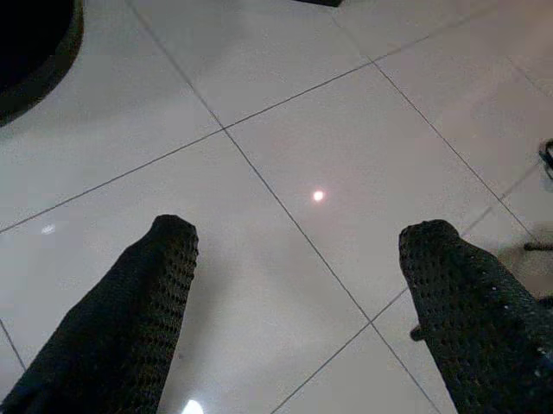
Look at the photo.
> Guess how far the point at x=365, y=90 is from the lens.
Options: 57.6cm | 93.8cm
93.8cm
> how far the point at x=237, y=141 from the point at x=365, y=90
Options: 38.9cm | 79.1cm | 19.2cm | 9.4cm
38.9cm
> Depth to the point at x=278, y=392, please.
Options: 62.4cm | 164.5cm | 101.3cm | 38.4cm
62.4cm
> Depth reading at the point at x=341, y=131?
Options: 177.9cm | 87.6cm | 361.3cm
87.6cm
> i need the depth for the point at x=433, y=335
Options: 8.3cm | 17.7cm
8.3cm
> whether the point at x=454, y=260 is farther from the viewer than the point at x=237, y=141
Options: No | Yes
No
